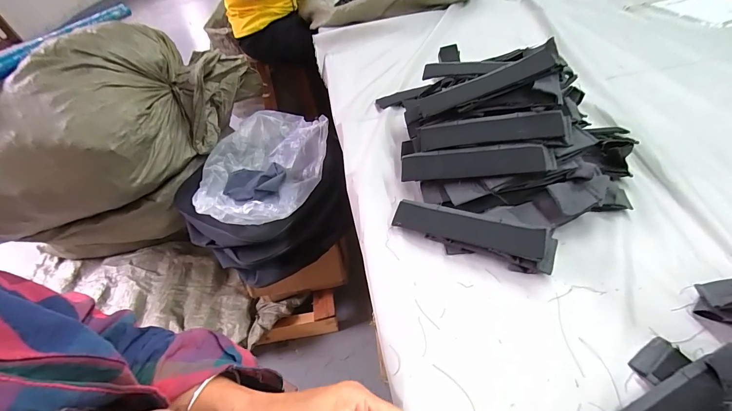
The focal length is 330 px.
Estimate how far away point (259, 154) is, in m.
0.896
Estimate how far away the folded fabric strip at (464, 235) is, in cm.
42.4
